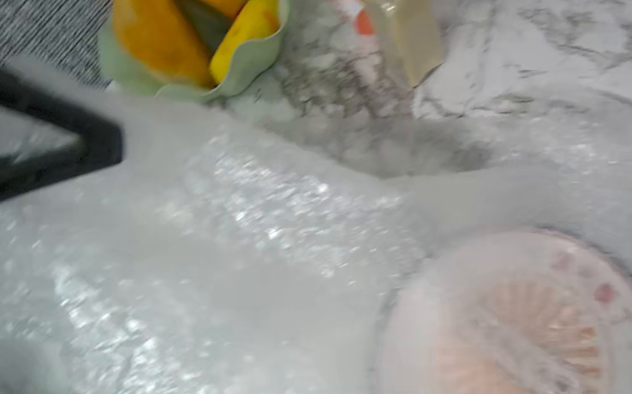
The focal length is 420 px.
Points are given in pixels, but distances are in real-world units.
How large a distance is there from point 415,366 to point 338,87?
0.884 ft

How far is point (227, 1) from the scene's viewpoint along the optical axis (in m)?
0.451

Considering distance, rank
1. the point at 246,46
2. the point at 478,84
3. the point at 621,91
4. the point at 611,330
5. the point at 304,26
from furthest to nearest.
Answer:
the point at 304,26 → the point at 246,46 → the point at 478,84 → the point at 621,91 → the point at 611,330

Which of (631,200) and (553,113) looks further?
(553,113)

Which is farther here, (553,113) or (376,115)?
(376,115)

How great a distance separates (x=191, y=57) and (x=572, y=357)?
398 mm

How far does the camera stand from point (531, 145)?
32.3 cm

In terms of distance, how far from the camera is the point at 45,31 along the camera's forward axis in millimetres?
592

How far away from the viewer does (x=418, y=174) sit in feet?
1.172

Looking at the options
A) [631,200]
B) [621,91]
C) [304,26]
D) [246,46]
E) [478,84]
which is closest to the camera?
[631,200]

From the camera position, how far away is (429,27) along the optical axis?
364 millimetres

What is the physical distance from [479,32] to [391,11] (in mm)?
116

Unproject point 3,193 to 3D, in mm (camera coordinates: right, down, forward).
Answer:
(-105, 1, 173)

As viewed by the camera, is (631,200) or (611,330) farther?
(631,200)

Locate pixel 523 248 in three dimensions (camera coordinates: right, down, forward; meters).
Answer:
(0.153, 0.035, 0.288)

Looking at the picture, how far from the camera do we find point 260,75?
0.505 metres

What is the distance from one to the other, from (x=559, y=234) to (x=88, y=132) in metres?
0.280

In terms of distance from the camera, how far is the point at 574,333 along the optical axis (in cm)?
24.7

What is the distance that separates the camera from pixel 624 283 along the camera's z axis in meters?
0.246

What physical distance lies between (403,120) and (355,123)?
0.155ft

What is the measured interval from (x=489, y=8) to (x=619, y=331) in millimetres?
304

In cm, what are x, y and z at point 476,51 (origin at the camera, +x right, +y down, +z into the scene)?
(15.1, -12.6, 39.0)

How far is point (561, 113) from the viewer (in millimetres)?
324
